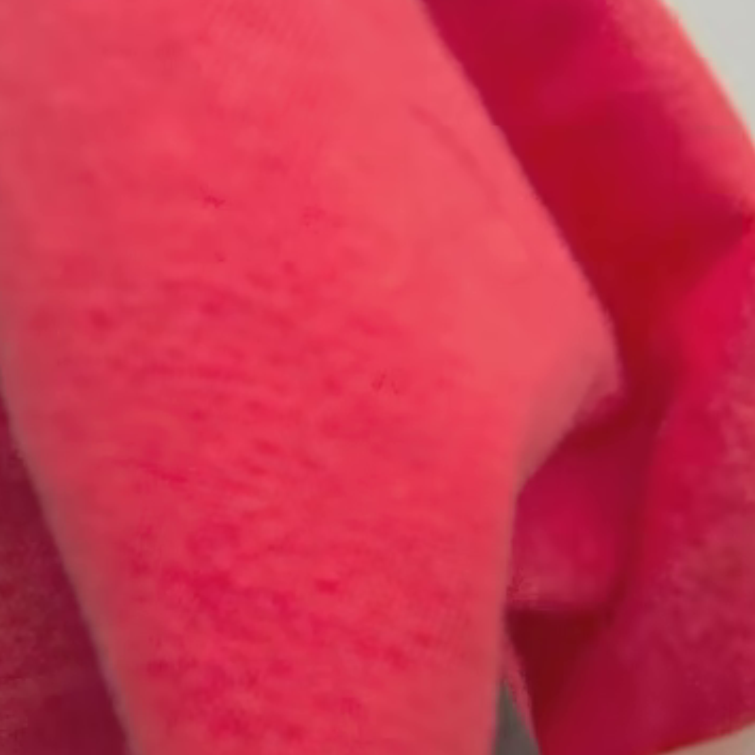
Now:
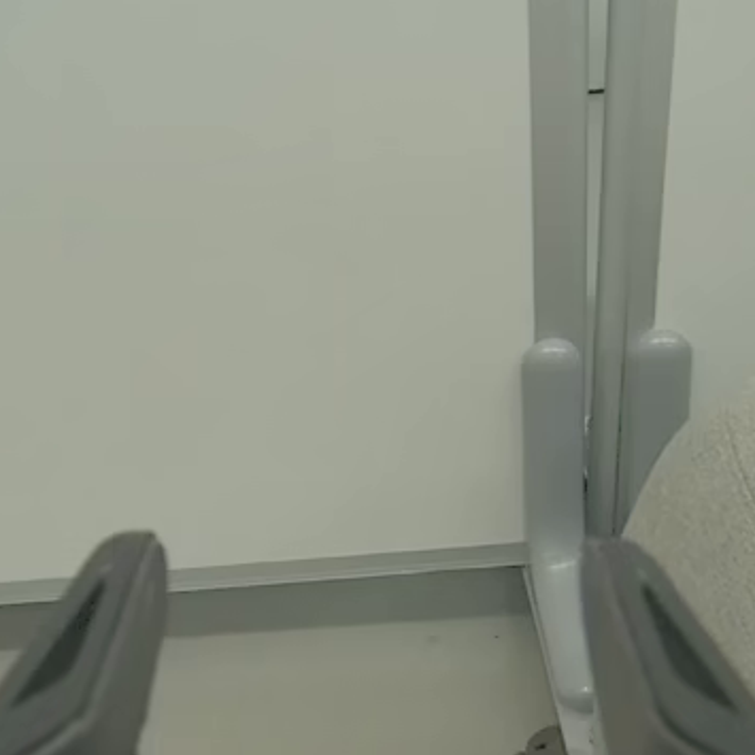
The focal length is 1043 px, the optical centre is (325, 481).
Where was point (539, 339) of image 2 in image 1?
out of view
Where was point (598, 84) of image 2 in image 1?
out of view
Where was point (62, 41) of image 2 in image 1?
[712, 64]
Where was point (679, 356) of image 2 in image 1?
out of view
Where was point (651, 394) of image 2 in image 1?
out of view
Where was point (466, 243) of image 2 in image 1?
out of view
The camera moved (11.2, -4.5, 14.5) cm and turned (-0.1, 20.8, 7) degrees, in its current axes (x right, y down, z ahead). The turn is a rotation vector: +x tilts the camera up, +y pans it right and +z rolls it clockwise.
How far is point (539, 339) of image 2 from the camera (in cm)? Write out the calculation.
In image 1: out of view, so can't triangulate
Depth ≈ 67.3 cm
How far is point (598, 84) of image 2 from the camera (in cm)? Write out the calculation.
In image 1: out of view, so can't triangulate
Depth ≈ 59.7 cm
